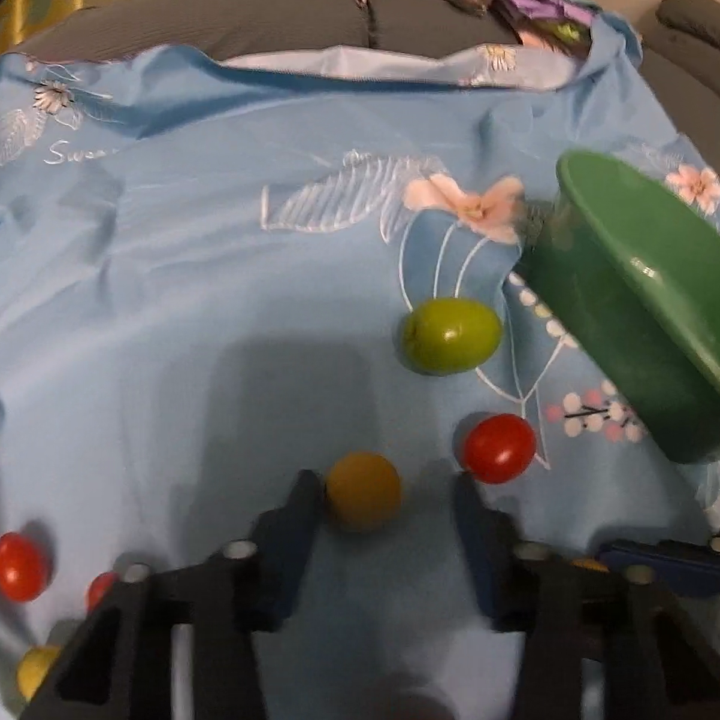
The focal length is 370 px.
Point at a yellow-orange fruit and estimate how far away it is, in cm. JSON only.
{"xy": [364, 490], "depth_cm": 11.0}
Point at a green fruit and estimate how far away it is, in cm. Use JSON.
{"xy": [452, 336], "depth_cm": 14.2}
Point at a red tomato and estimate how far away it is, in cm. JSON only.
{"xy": [500, 448], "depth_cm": 12.7}
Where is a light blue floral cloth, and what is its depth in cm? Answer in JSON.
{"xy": [163, 309], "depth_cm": 14.6}
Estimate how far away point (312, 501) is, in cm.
9.8
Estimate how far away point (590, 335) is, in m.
0.138
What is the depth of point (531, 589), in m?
0.067
